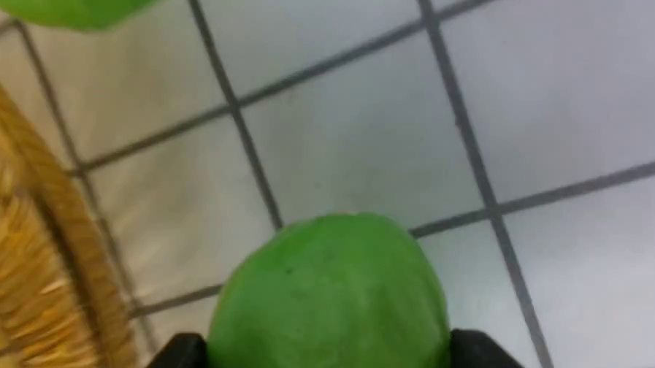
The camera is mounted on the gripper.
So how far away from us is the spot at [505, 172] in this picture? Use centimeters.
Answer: Approximately 12.5 centimeters
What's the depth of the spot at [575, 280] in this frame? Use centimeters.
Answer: Approximately 12.5 centimeters
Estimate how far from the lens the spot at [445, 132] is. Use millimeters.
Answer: Approximately 127 millimeters
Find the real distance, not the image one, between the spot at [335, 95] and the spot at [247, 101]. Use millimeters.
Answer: Approximately 19 millimeters
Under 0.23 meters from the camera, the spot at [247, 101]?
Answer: Yes
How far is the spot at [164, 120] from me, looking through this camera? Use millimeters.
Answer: Approximately 147 millimeters
